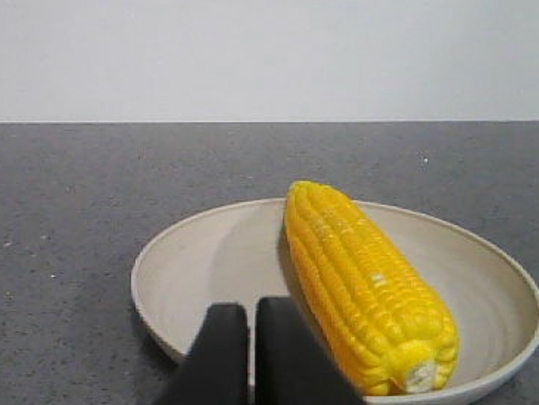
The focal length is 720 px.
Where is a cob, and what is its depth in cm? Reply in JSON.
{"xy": [389, 327], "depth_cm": 28.0}
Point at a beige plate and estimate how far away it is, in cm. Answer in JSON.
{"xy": [226, 254], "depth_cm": 40.4}
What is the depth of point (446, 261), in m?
0.396
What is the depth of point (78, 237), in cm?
44.4
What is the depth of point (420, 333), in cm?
27.9
